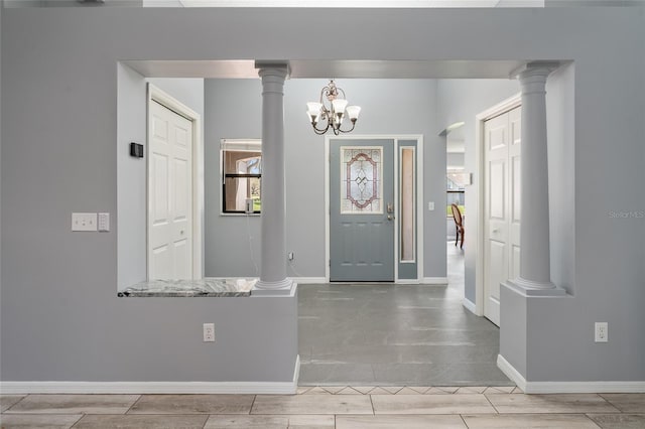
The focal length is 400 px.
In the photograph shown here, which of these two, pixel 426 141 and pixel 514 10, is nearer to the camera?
pixel 514 10

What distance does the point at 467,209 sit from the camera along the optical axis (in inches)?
173

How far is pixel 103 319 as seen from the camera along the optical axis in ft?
8.12

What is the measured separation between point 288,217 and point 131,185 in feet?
9.95

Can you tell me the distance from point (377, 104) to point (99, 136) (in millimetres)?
3931

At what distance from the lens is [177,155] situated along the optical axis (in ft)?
11.4

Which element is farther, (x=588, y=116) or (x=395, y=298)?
(x=395, y=298)

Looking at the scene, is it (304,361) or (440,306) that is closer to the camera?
(304,361)

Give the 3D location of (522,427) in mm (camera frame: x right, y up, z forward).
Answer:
(1050, -1118, 2109)

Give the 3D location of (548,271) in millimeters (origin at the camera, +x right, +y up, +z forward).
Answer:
(1424, -358, 2531)

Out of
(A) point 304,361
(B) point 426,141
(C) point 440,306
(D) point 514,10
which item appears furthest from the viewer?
(B) point 426,141

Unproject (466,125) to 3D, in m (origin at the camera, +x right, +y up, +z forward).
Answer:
(1.57, 0.98, 4.40)

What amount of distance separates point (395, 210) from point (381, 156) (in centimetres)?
79

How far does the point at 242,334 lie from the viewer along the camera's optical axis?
8.12 feet

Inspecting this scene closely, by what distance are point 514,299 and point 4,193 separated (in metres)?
3.27

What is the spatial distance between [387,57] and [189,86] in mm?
1955

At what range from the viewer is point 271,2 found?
3609mm

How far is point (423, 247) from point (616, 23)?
11.6ft

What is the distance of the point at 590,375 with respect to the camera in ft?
8.14

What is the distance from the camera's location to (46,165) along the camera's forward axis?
2475mm

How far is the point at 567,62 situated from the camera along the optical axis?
8.16 ft

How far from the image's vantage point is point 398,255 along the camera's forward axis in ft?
18.5

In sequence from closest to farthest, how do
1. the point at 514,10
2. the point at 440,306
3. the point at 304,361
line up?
the point at 514,10, the point at 304,361, the point at 440,306
